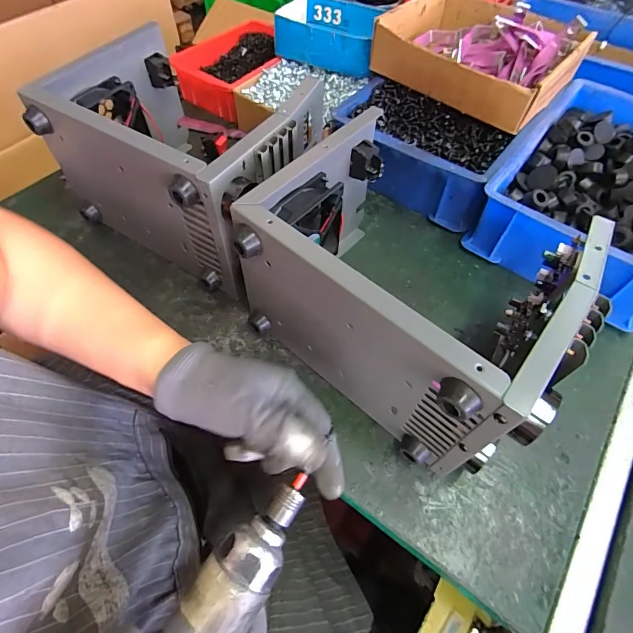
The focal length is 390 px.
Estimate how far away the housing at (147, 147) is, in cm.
43.2
